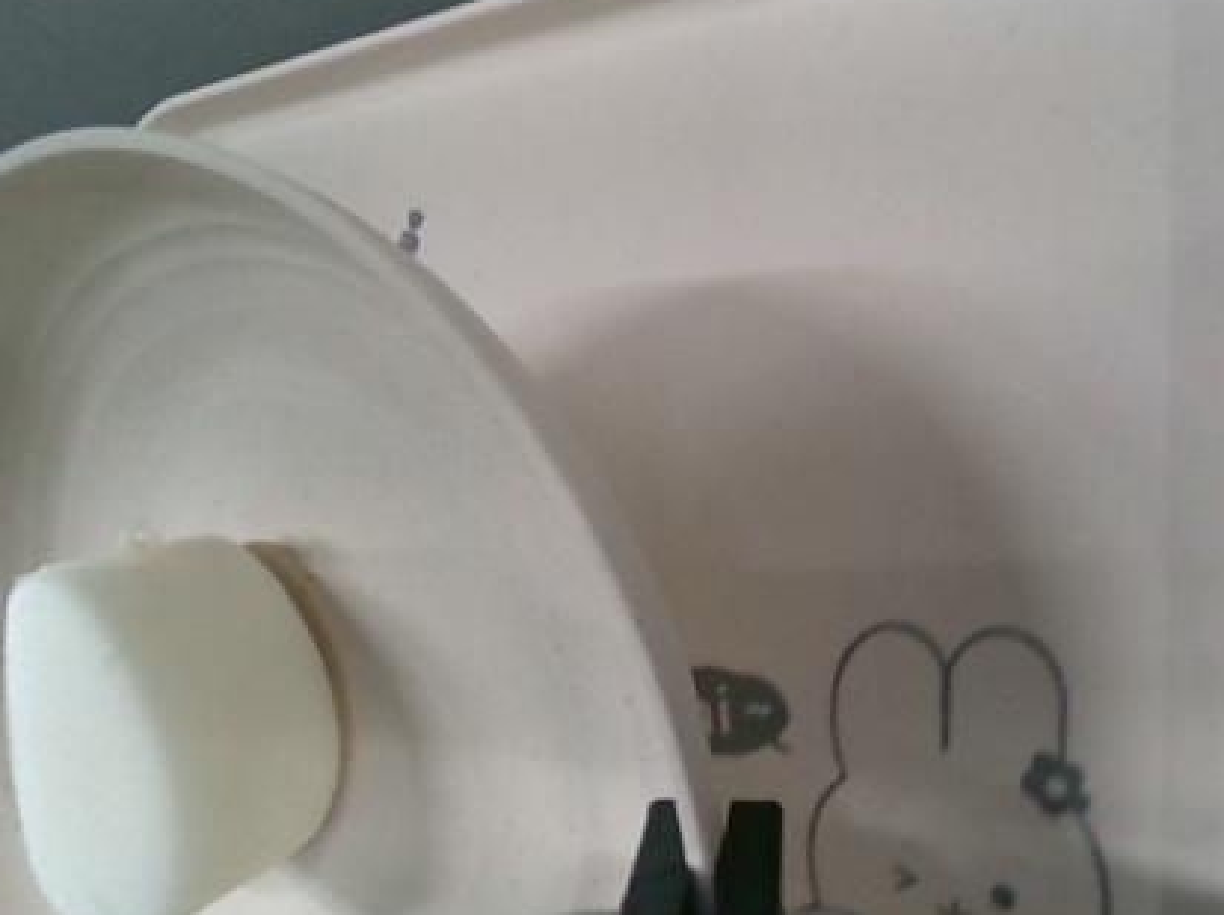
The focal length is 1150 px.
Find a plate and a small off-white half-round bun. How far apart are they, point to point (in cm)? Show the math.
Plate: at (137, 342), depth ≈ 19.1 cm
Small off-white half-round bun: at (161, 667), depth ≈ 18.1 cm
Offset across the image ≈ 5.4 cm
Depth offset = 19.1 − 18.1 = 1.0 cm
Straight-line distance = √(offset across the image² + depth offset²) = √(5.4² + 1.0²) = 5.5 cm
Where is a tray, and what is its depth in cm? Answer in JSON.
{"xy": [893, 211], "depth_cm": 20.0}
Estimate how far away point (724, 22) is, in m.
0.217
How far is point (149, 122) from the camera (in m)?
0.310
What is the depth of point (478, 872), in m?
0.194
